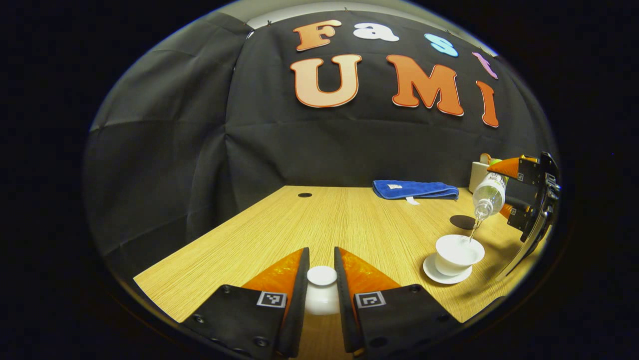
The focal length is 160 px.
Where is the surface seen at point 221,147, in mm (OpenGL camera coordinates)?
(-433, 181, -595)

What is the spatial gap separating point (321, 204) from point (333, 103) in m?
0.462

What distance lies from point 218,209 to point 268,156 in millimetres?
357

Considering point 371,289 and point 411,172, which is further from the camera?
point 411,172

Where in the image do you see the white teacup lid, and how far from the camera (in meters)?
(321, 292), 0.083 meters

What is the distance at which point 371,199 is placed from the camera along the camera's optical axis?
1.881 ft

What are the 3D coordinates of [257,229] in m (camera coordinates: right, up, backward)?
(-0.145, -0.121, -0.343)

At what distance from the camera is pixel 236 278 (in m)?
0.173

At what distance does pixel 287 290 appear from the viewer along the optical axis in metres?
0.076

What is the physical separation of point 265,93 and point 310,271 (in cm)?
75.1

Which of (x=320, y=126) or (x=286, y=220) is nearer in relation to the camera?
(x=286, y=220)

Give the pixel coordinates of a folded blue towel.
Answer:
(415, 189)

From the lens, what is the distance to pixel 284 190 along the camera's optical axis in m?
0.711

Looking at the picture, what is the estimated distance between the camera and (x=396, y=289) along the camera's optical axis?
0.208 ft

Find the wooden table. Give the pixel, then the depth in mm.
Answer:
(309, 225), 378 mm

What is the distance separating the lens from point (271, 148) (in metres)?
0.671

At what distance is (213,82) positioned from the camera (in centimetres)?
43.9

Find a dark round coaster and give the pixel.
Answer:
(462, 221)

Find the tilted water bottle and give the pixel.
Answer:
[490, 194]

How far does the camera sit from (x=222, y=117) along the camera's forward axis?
1.841 ft

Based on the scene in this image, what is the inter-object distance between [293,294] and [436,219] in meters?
0.442

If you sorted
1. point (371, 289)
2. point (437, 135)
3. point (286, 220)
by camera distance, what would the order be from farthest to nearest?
point (437, 135), point (286, 220), point (371, 289)

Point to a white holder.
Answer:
[480, 174]
